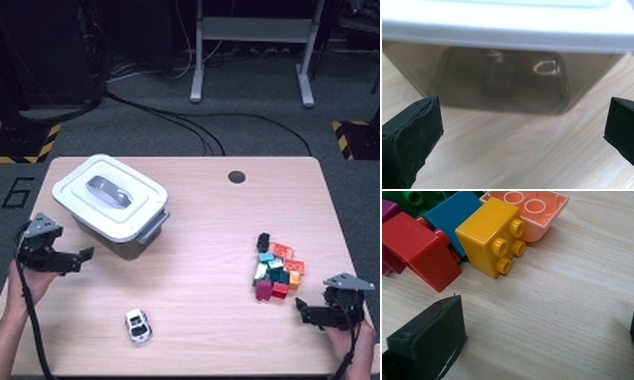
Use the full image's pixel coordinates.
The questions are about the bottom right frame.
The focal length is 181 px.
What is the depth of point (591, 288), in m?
0.111
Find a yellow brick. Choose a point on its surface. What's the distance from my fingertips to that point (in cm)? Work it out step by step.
Where the fingertips would meet: at (545, 301), depth: about 11.2 cm
Yellow brick: at (490, 237), depth: about 8.8 cm
Ahead = object depth - fingertip depth = 8.8 - 11.2 = -2.4 cm
Right of the fingertips: about -2.9 cm
Down from the fingertips: about -3.2 cm
Total distance = sqrt(ahead^2 + right^2 + down^2) = sqrt((-2.4)^2 + (-2.9)^2 + (-3.2)^2) = 4.9 cm
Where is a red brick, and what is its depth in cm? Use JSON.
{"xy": [418, 249], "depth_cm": 8.5}
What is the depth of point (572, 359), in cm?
9.2
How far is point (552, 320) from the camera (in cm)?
10.2
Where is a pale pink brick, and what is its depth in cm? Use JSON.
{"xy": [530, 211], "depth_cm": 10.8}
